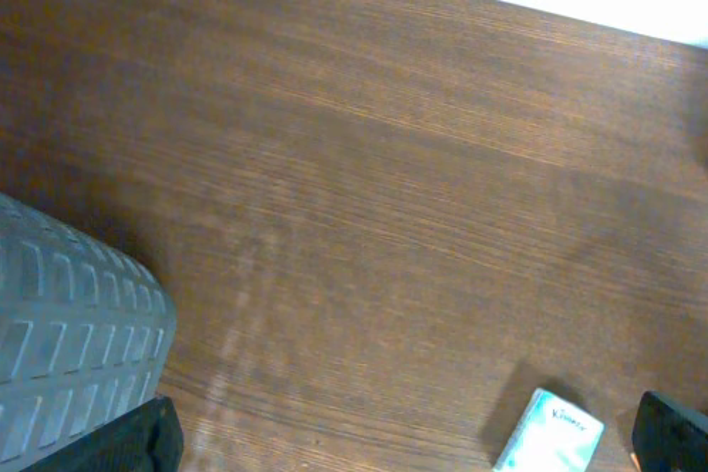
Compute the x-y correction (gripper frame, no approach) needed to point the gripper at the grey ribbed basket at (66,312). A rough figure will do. The gripper should go 7 in left and 2 in down.
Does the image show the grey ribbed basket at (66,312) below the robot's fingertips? No.
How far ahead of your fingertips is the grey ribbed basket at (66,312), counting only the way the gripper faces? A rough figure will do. That'd be 5 in.
